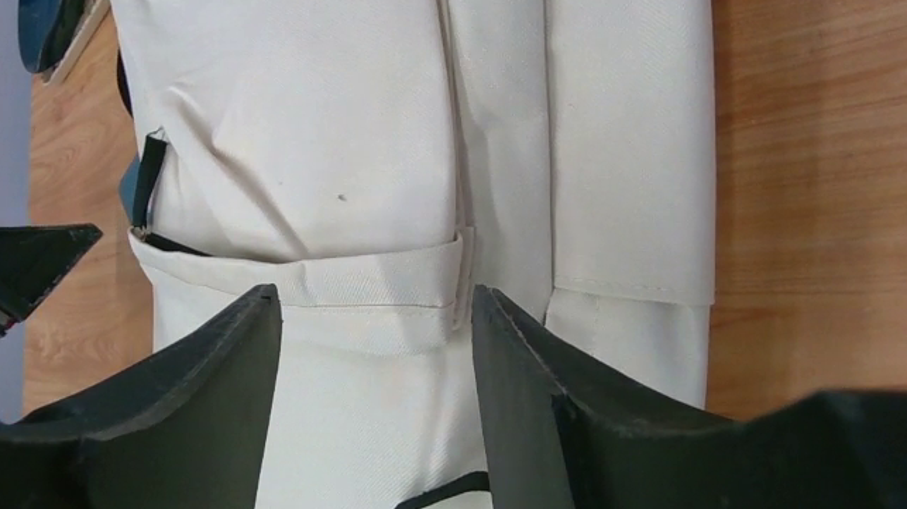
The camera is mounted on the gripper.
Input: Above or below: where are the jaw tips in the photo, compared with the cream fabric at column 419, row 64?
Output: Below.
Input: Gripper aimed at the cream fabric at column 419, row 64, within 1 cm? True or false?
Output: False.
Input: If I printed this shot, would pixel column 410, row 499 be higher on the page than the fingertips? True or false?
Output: False.
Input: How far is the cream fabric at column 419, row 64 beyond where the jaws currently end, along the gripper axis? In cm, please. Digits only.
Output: 8.6
